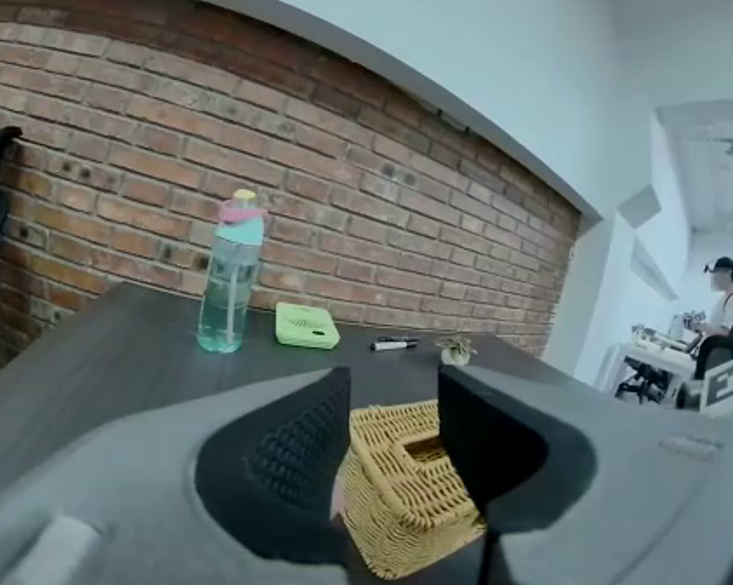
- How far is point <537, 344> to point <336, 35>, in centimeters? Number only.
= 151.8
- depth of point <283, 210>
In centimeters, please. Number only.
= 61.0
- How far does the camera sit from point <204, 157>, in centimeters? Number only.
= 50.6
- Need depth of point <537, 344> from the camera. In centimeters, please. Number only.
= 120.7
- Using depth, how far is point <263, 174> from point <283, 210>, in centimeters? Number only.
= 10.0
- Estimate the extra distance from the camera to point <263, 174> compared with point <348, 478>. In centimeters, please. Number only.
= 34.0
